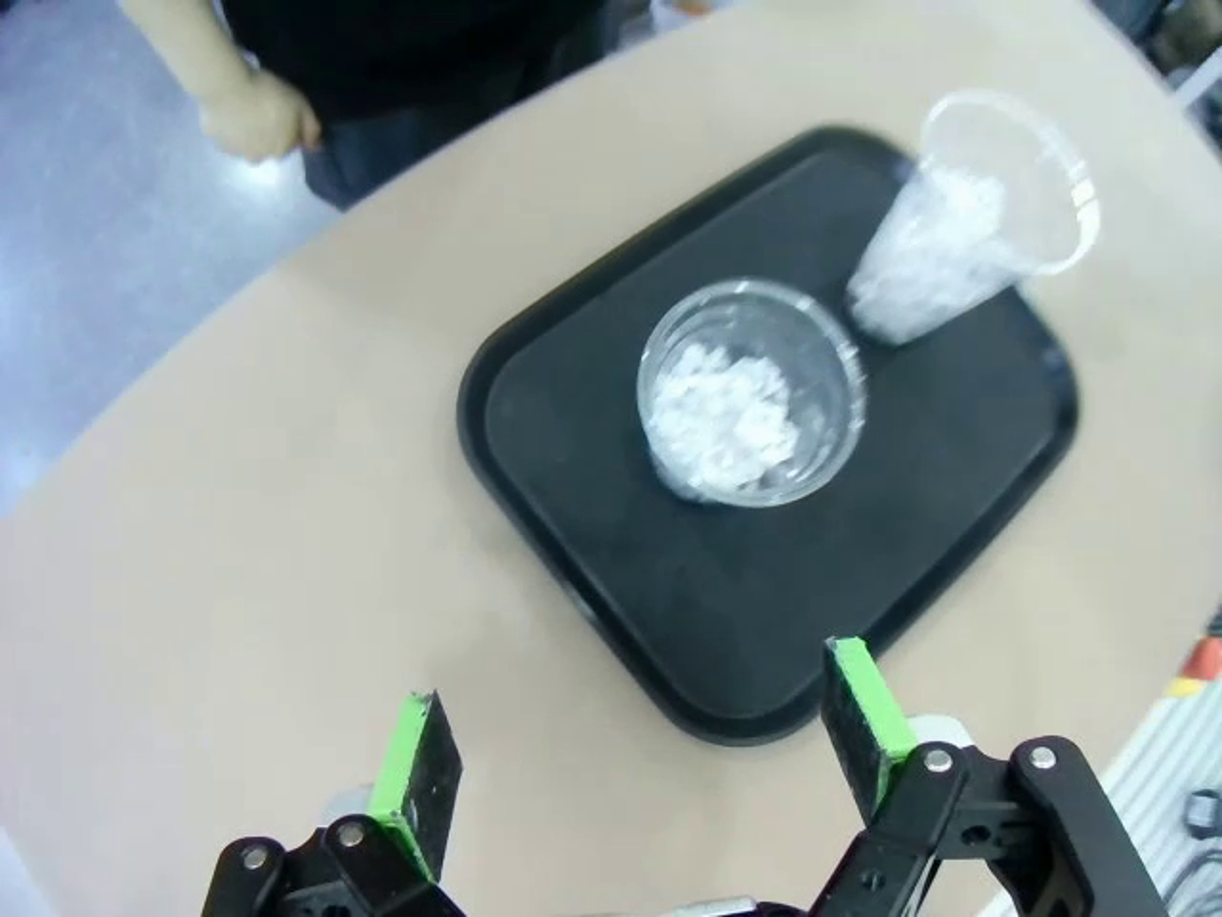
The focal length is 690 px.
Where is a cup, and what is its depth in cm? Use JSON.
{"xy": [749, 381], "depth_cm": 31.1}
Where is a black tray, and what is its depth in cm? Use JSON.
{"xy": [715, 600], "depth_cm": 36.5}
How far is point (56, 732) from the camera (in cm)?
32.4
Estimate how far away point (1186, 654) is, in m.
0.39
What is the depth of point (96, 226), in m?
1.28
